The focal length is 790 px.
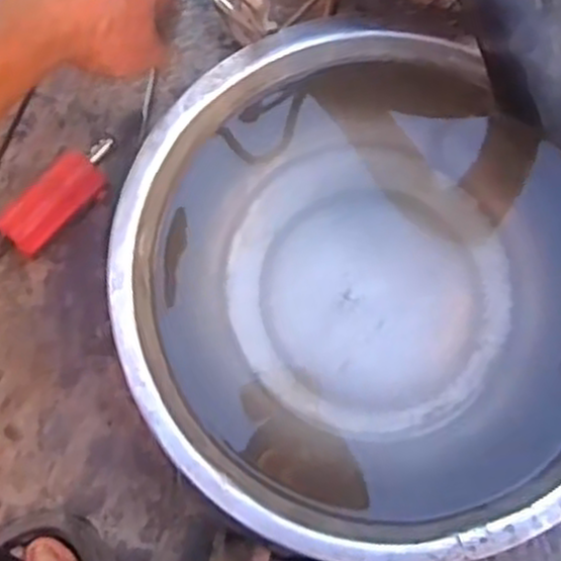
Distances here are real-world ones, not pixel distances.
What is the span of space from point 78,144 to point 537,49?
1.292ft

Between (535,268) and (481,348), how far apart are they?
73 millimetres

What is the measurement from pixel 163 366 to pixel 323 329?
0.135 m

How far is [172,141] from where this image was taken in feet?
1.807

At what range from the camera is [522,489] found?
0.561 meters

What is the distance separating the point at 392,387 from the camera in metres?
0.616

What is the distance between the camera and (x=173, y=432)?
0.526 metres

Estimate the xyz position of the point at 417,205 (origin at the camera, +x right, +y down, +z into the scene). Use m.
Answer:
(0.108, -0.061, 0.631)

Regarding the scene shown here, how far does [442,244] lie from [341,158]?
10.3 cm

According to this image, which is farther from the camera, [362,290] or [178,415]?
[362,290]

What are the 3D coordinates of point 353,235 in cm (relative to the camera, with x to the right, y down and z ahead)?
(5.6, -3.8, 62.6)

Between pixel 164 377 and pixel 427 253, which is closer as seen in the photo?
pixel 164 377

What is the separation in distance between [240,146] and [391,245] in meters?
0.199

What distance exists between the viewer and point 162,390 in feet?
1.761

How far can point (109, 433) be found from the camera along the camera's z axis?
62.6 centimetres

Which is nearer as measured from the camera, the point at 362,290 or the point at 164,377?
the point at 164,377

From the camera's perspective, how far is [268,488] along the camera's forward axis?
54.2 cm

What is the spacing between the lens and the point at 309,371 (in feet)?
2.010

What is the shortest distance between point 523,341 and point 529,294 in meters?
0.035

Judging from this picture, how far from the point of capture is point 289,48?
569 mm

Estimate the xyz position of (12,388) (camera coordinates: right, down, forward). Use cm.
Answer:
(-21.3, 8.4, 62.2)
